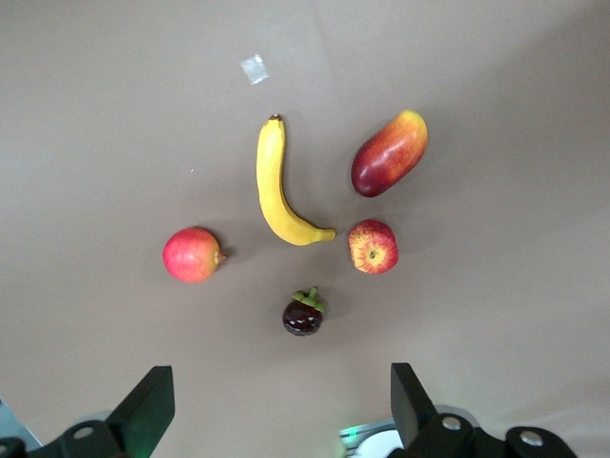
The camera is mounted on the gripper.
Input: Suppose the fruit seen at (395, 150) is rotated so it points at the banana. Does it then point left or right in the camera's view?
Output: left
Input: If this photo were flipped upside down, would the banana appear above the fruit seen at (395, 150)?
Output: yes
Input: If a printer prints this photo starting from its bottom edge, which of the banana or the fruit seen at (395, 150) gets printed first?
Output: the banana
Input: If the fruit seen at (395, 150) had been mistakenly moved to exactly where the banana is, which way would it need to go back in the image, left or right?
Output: right
